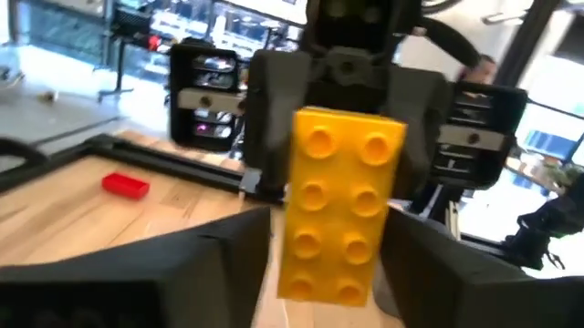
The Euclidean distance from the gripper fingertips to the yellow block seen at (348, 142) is 1.4 in.
